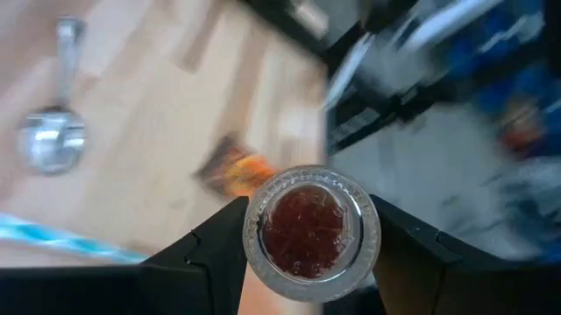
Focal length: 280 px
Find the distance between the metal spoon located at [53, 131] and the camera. 25.0 cm
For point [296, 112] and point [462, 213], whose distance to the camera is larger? point [462, 213]
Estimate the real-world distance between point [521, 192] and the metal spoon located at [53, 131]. 373.1 cm
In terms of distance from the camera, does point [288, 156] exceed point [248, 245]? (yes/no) yes
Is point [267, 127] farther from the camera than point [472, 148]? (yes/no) no
